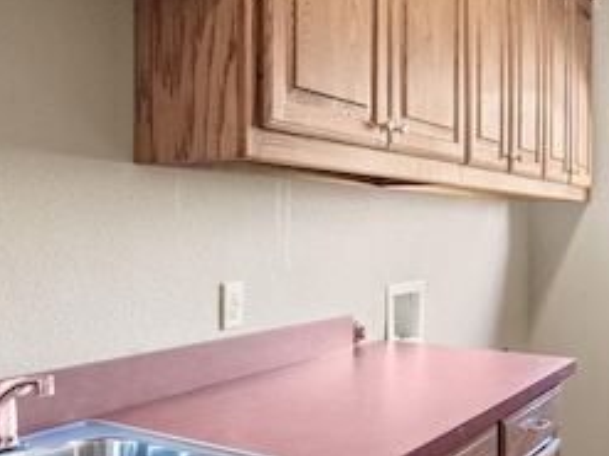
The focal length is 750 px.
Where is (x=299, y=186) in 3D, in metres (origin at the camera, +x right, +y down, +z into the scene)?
(-0.01, -0.11, 2.07)

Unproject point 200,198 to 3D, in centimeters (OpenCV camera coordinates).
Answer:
(-23, -7, 176)

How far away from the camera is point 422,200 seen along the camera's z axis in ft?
8.86

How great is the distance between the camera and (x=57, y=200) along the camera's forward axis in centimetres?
146

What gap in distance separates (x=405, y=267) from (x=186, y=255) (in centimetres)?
107

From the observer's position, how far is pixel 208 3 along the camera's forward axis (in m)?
1.42

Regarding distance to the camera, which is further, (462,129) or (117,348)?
(462,129)

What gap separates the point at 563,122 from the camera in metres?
2.89

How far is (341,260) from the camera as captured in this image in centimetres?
224

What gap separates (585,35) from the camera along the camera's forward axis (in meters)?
3.23

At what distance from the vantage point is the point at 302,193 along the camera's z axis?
2.08 meters

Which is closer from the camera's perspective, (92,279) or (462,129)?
(92,279)

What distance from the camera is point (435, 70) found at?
1930 millimetres

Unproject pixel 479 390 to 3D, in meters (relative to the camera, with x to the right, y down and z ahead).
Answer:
(0.40, 0.37, 1.66)

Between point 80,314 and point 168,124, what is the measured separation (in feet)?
1.34

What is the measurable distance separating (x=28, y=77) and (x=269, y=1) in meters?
0.46

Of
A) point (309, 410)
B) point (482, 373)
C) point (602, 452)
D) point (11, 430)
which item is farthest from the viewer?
point (602, 452)

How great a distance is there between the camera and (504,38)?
2353 mm

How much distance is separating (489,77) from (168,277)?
1172 mm

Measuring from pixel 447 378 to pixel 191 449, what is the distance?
30.1 inches

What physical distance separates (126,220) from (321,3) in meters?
0.59

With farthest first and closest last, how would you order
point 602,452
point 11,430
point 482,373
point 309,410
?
point 602,452 → point 482,373 → point 309,410 → point 11,430
